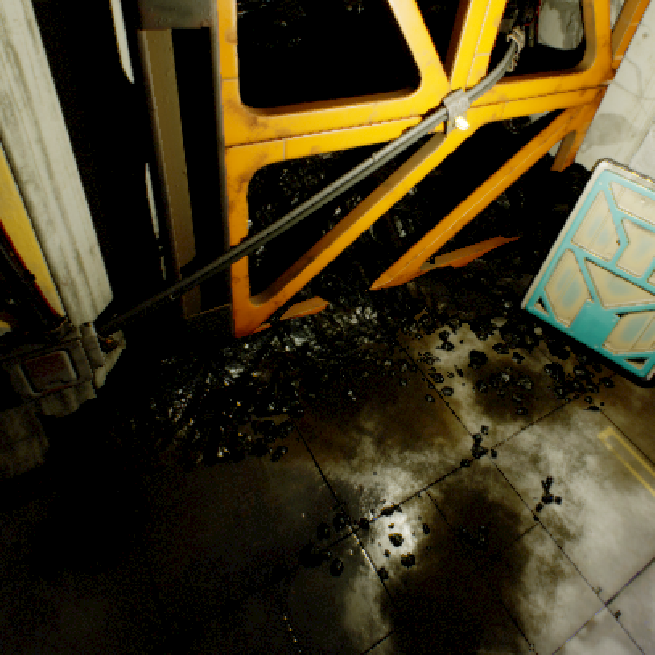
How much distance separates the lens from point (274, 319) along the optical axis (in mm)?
5598

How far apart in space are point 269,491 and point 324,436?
0.70 m

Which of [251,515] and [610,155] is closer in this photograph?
[251,515]

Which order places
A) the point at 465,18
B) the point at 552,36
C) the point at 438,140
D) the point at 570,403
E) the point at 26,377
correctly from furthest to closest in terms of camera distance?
the point at 552,36 → the point at 570,403 → the point at 438,140 → the point at 26,377 → the point at 465,18

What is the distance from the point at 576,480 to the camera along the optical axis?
16.2 ft

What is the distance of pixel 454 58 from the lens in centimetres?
419

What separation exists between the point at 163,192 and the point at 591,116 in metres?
5.05

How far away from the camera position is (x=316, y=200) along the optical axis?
14.6 ft

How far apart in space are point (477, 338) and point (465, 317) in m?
0.30

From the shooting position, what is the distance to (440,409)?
5.35 meters

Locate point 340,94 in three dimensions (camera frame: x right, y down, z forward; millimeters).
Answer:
(163, -2766, 5820)

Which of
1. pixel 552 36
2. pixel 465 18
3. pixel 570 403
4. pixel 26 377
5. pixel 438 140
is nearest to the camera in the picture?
pixel 465 18

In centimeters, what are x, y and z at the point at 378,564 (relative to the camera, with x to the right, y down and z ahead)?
(44, 188, 438)

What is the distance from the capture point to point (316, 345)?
224 inches

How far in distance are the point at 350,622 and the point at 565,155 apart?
5601mm

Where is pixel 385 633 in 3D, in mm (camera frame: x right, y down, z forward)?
(457, 2244, 4073)

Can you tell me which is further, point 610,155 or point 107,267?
point 610,155

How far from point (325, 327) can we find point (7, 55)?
3785mm

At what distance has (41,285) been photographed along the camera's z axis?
153 inches

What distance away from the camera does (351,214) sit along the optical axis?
513cm

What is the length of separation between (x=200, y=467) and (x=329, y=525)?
1.23 metres

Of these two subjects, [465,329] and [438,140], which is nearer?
[438,140]

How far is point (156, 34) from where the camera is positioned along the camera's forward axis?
3.12 m
